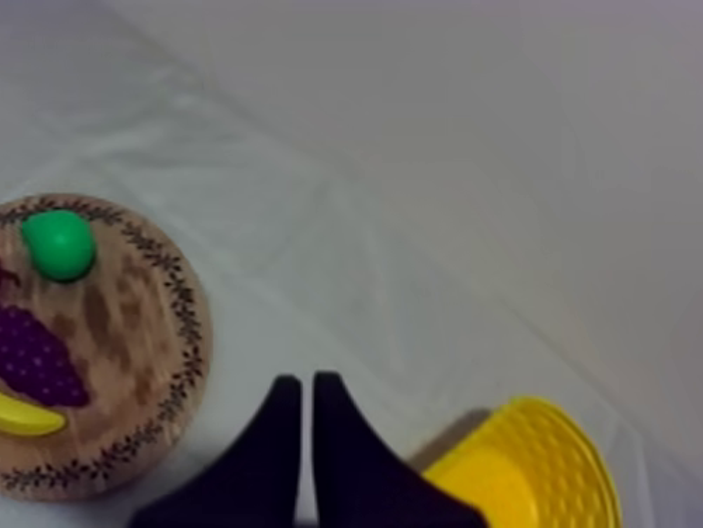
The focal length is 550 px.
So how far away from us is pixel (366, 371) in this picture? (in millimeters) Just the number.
525
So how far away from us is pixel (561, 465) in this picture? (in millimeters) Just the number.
471
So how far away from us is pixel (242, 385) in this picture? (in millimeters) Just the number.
477
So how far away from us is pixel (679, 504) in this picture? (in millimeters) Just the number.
557
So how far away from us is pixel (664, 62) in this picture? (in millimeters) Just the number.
398
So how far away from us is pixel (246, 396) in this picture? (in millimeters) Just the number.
474
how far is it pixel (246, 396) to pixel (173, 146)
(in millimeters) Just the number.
296
